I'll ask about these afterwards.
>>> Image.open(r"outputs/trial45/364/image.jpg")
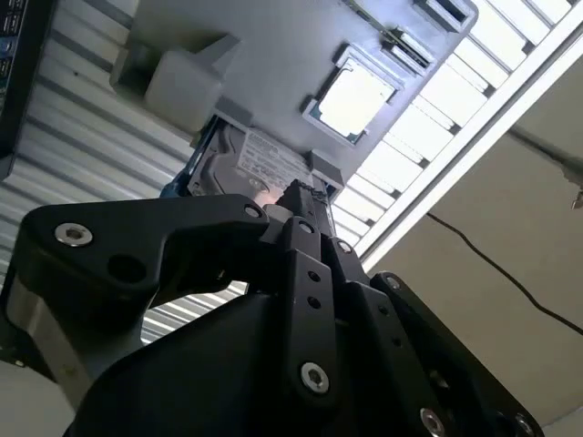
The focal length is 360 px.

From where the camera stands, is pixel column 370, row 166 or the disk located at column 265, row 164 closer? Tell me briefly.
Going with the disk located at column 265, row 164.

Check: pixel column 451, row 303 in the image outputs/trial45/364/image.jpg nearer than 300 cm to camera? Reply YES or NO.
YES

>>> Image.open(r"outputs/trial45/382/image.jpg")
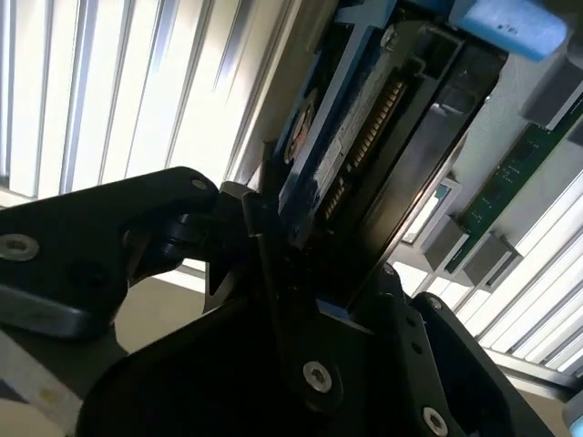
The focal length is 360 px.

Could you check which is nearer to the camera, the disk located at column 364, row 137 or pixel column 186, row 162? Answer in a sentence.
The disk located at column 364, row 137 is the nearer one.

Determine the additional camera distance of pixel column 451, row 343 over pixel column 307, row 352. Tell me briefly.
3.1 cm more distance.

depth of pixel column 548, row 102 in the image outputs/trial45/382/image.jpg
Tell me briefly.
Its depth is about 20.4 cm.

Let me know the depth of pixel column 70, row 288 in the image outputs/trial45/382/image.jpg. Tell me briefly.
The depth is 6.3 cm.

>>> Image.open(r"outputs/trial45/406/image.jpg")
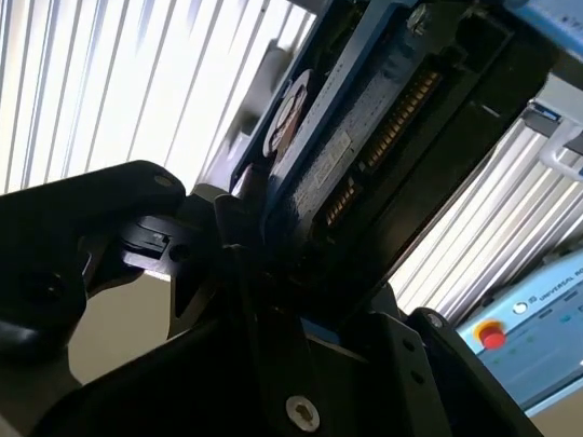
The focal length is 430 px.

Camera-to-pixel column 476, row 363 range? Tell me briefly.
11.0 cm.

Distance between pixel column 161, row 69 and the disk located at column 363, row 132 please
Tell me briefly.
Roughly 37.5 cm in a straight line.

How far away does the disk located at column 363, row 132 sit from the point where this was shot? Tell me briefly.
That's 10.3 cm.

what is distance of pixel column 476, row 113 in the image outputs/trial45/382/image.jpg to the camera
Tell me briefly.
Maybe 6.8 cm.

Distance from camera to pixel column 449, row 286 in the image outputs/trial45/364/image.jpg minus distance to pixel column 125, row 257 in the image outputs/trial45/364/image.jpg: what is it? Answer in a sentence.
Pixel column 449, row 286 in the image outputs/trial45/364/image.jpg sits 140.4 cm further back.

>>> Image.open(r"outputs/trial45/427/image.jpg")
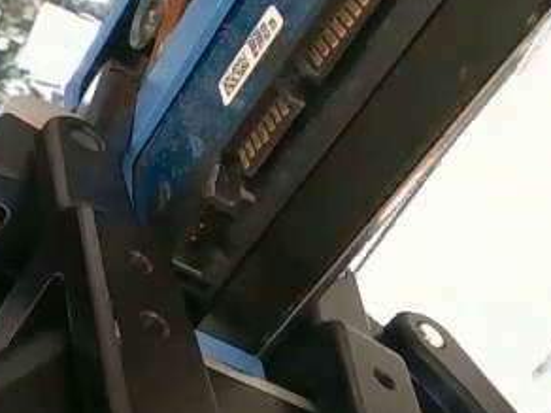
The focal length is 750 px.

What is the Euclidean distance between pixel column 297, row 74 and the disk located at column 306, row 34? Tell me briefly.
Roughly 0.5 cm.

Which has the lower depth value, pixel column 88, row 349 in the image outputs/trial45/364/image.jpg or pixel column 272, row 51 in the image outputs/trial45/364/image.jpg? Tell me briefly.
That's pixel column 88, row 349 in the image outputs/trial45/364/image.jpg.

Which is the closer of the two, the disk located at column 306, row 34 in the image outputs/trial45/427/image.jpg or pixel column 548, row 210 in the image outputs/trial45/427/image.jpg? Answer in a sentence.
It looks like the disk located at column 306, row 34 in the image outputs/trial45/427/image.jpg is nearer.

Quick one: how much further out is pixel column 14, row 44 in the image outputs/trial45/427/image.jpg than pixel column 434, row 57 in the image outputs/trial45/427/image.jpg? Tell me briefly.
About 33.8 cm.

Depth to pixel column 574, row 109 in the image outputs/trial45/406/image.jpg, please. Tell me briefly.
28.6 cm from the camera.

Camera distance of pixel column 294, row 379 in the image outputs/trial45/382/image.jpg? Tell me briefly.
Depth: 6.3 cm.

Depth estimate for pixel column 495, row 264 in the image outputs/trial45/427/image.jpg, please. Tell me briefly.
Maybe 62.4 cm.

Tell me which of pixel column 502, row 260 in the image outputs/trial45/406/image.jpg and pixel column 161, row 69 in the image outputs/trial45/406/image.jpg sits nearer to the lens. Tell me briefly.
Looks like pixel column 161, row 69 in the image outputs/trial45/406/image.jpg.

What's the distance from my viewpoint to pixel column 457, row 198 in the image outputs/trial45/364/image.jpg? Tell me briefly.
Roughly 122.6 cm.

